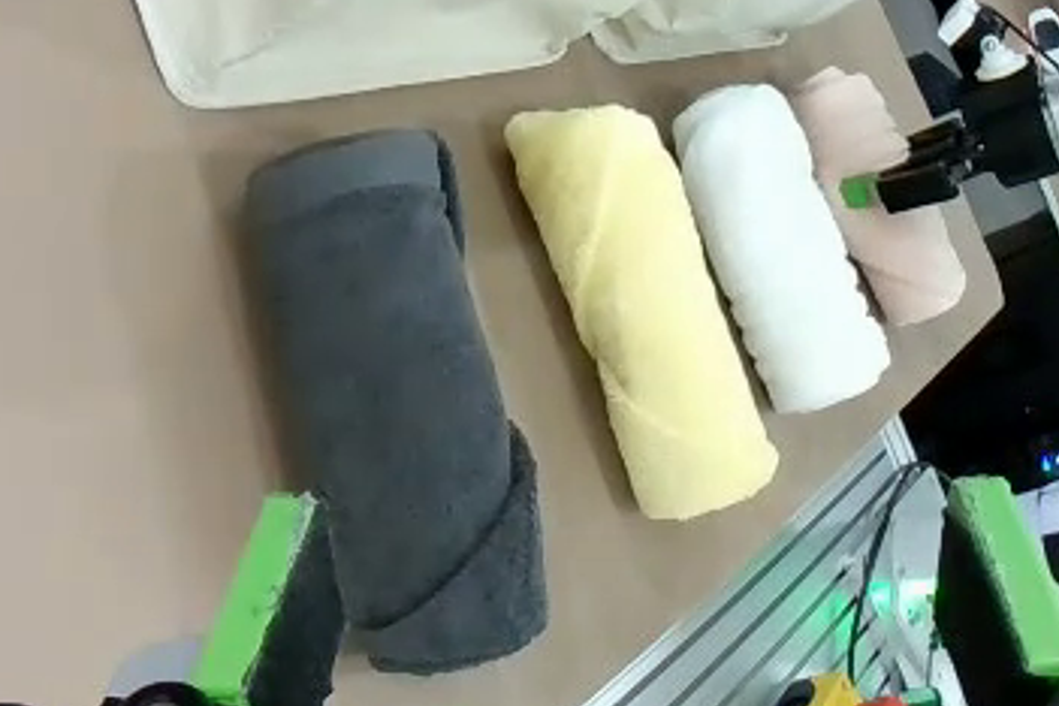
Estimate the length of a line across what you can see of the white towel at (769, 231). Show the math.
Actual span ~ 20.8 cm
Opposite edges: (714, 91), (838, 402)
Span in the image = sqrt((838 - 714)**2 + (402 - 91)**2) = 335 px
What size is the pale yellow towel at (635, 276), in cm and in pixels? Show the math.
Actual span ~ 20.9 cm
Opposite edges: (575, 113), (720, 504)
Span in the image = sqrt((720 - 575)**2 + (504 - 113)**2) = 417 px
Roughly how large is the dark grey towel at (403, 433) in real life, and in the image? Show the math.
Actual span ~ 19.9 cm
Opposite edges: (325, 147), (466, 665)
Span in the image = sqrt((466 - 325)**2 + (665 - 147)**2) = 537 px
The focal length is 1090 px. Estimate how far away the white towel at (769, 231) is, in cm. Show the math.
Distance = focal length * actual span / span in the image = 1090 * 20.8 / 335 = 67.7 cm
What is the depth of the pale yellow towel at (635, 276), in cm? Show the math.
Distance = focal length * actual span / span in the image = 1090 * 20.9 / 417 = 54.6 cm
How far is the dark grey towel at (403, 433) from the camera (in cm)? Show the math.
Distance = focal length * actual span / span in the image = 1090 * 19.9 / 537 = 40.4 cm
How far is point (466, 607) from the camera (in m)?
0.371
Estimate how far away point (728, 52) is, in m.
0.829
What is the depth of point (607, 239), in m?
0.543
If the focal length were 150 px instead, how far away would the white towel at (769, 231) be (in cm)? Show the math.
Distance = focal length * actual span / span in the image = 150 * 20.8 / 335 = 9.3 cm
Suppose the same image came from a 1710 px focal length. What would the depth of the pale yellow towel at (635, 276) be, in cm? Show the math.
Distance = focal length * actual span / span in the image = 1710 * 20.9 / 417 = 85.7 cm
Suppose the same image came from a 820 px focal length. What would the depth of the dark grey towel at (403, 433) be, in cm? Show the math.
Distance = focal length * actual span / span in the image = 820 * 19.9 / 537 = 30.4 cm
